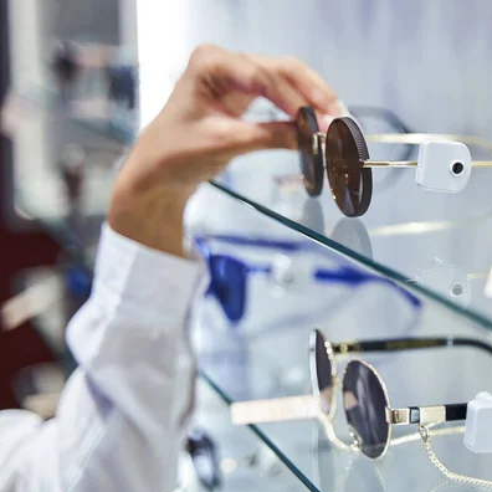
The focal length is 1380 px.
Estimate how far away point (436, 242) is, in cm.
64.7
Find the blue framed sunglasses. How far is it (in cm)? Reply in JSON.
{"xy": [241, 272], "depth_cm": 104.3}
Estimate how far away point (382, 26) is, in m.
0.887
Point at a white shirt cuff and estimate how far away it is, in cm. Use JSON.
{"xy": [145, 276], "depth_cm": 87.2}
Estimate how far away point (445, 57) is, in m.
0.839
